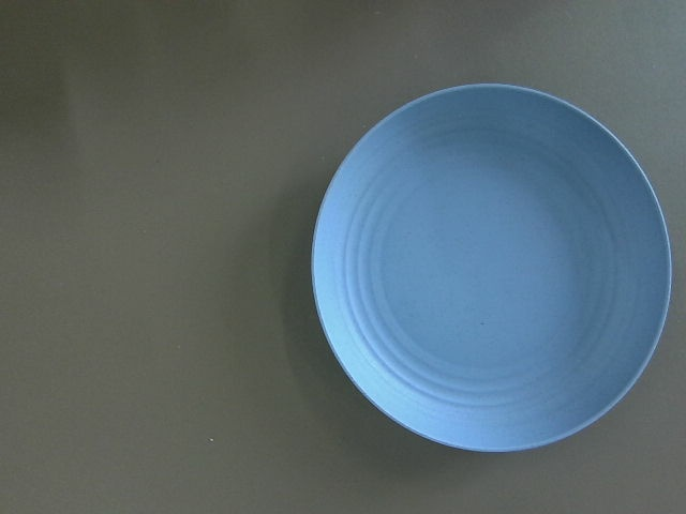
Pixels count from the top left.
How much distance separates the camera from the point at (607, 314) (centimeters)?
31.9
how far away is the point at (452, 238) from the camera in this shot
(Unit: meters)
0.326
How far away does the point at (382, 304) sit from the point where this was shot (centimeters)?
31.9
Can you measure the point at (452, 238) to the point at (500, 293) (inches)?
1.9
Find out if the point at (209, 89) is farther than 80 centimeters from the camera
no
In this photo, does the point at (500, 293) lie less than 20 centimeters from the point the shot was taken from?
no
